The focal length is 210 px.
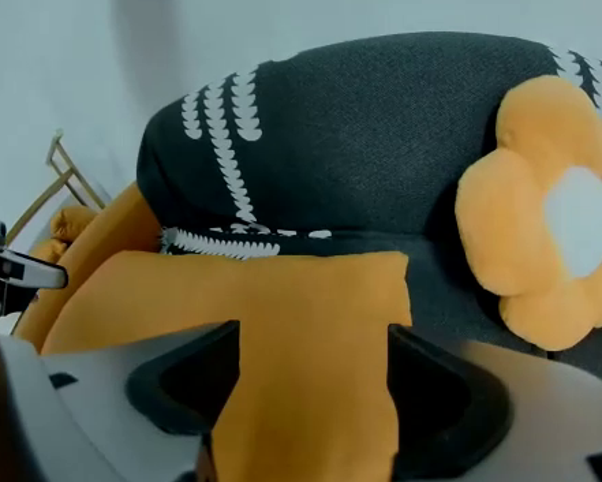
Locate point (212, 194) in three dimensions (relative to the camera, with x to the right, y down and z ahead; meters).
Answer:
(-0.186, -0.095, 0.409)

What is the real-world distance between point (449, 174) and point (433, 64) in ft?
0.457

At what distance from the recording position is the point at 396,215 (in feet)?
0.962

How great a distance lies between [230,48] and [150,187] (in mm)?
351

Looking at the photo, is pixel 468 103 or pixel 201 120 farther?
pixel 201 120

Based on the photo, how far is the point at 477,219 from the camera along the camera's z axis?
0.555 feet

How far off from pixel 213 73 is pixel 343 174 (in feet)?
1.000

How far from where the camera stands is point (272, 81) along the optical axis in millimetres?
248

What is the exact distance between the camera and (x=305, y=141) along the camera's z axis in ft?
0.910

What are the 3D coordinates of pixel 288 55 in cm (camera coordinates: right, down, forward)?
(-2.2, -27.1, 23.8)

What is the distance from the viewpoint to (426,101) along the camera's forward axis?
0.191 metres

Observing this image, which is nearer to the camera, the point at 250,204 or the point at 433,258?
the point at 433,258

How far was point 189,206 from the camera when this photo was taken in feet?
1.483

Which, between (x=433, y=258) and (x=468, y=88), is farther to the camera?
(x=433, y=258)

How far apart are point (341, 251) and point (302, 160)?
0.161 meters

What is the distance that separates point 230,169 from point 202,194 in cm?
10.6

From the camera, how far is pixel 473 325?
8.04 inches

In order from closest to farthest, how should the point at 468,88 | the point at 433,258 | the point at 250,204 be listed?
the point at 468,88, the point at 433,258, the point at 250,204

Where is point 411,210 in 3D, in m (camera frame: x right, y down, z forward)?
(0.163, -0.043, 0.279)

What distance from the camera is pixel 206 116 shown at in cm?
31.4

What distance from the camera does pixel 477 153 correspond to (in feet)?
0.642

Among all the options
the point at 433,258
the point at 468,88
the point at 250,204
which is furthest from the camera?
the point at 250,204

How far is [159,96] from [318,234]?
47.8 centimetres
